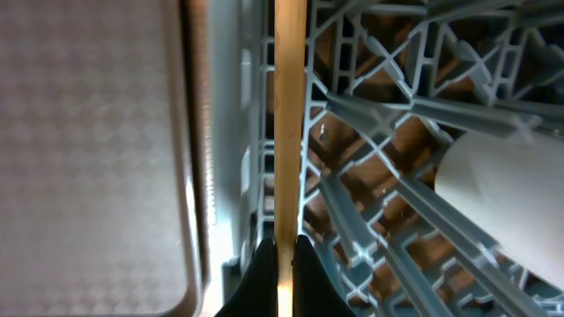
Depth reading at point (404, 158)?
That's 20.1 centimetres.
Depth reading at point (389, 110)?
That's 10.2 centimetres.
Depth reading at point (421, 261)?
That's 22.8 centimetres.
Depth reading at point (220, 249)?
That's 10.5 centimetres.
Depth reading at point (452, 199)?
That's 16.7 centimetres.
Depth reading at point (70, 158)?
That's 19.4 centimetres.
